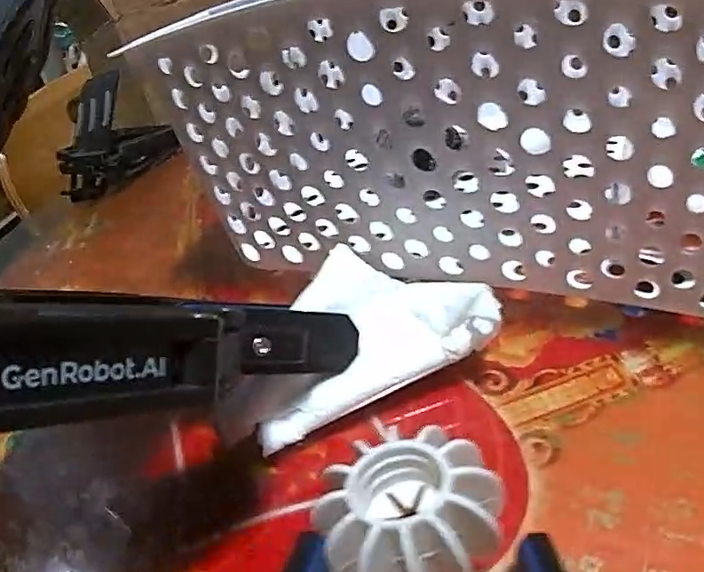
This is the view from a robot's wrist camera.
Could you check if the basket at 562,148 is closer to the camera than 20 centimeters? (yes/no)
yes

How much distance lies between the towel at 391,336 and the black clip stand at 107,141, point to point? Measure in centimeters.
37.3 centimeters

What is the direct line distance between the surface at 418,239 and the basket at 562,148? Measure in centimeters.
6.3 centimeters

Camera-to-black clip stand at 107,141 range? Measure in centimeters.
43.3 centimeters

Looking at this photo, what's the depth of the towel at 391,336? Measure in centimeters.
17.5 centimeters

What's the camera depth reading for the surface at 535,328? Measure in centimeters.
19.1 centimeters

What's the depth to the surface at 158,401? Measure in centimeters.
9.8 centimeters

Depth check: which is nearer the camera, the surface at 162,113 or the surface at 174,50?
the surface at 174,50

